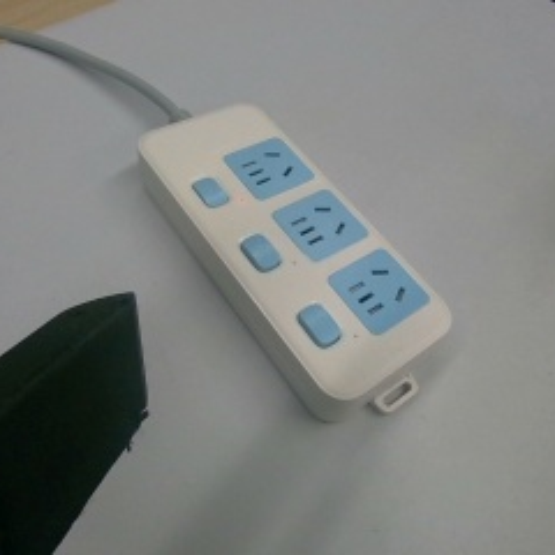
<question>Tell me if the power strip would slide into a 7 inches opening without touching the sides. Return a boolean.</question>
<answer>True</answer>
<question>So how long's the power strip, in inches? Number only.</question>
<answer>6.9</answer>
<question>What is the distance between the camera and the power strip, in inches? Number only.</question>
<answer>8.2</answer>
